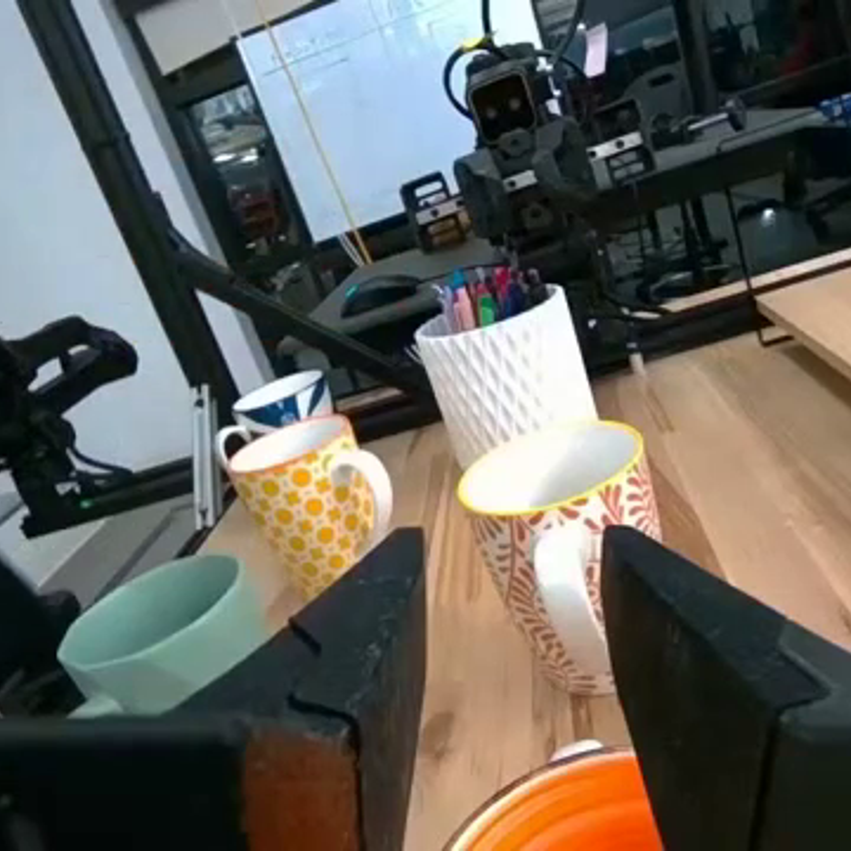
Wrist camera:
Does the extended centerline of the gripper come within 5 centimetres of the yellow-rimmed mug located at <568, 476>? (Y/N)
=> N.
Do we move right or left to line up with the green mug located at <143, 674>?
=> Left.
What's the z-distance of the yellow-rimmed mug located at <568, 476> from the camera? Roughly is fine. Spell it out.
=> Thirty-six centimetres.
Where does the orange-patterned mug located at <310, 483> sit laterally compared with the fingertips? Roughly is fine. Spell it out.
=> Left: ten centimetres.
I need to point straight at the orange round ceramic mug located at <580, 804>. How much left/right, how much up/down? Roughly is fine. Spell it out.
=> Right: two centimetres; down: nine centimetres.
I'm the arm. In my wrist camera, how far is the green mug located at <143, 674> above or below where I'm pointing? Roughly is fine. Spell it out.
=> Down: fifteen centimetres.
Please estimate how far the orange round ceramic mug located at <580, 804> lies ahead of the gripper tips along its pointing axis. Roughly is fine. Spell it out.
=> Four centimetres.
Along the approach axis, how far is the orange-patterned mug located at <310, 483> ahead of the jaws? Roughly is fine. Spell it out.
=> Thirty-three centimetres.
